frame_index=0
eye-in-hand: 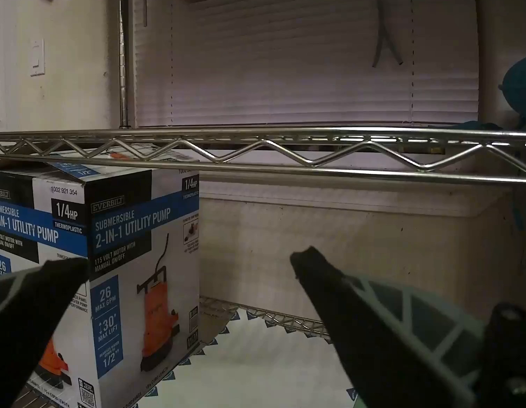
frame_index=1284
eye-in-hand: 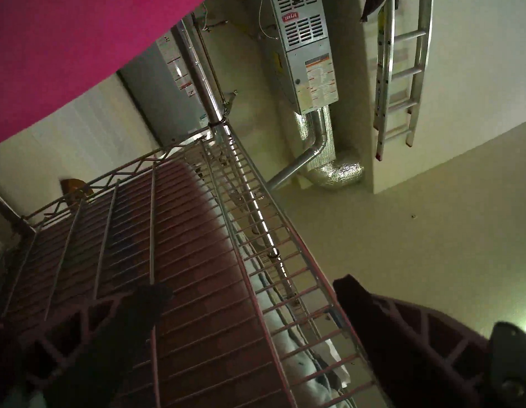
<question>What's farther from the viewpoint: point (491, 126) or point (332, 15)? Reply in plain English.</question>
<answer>Comparing how far point (491, 126) and point (332, 15) are from the camera, the farther is point (491, 126).</answer>
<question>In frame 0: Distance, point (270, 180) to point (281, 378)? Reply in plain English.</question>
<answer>Taking depth into account, point (270, 180) and point (281, 378) are 41.5 centimeters apart.</answer>
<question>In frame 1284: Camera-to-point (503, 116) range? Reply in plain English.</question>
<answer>Along the camera's viewing axis, point (503, 116) is 277.8 centimeters out.</answer>
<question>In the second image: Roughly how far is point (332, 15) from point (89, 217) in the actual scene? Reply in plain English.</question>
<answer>Measured point to point, point (332, 15) and point (89, 217) are 249.4 centimeters apart.</answer>
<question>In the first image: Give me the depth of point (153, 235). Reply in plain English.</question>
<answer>The estimated depth of point (153, 235) from the camera is 44.5 centimeters.</answer>
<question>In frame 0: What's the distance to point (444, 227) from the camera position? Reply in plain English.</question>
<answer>Relative to the camera, point (444, 227) sits at a depth of 68.4 centimeters.</answer>
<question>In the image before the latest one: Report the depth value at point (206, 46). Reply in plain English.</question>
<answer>The distance from the camera to point (206, 46) comes out to 81.7 centimeters.</answer>
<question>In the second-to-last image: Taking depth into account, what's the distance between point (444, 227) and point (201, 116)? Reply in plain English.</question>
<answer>The estimated distance from point (201, 116) to point (444, 227) is 60.3 centimeters.</answer>
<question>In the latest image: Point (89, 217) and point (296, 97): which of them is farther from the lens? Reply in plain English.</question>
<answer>Comparing point (296, 97) and point (89, 217), the more distant object is point (296, 97).</answer>
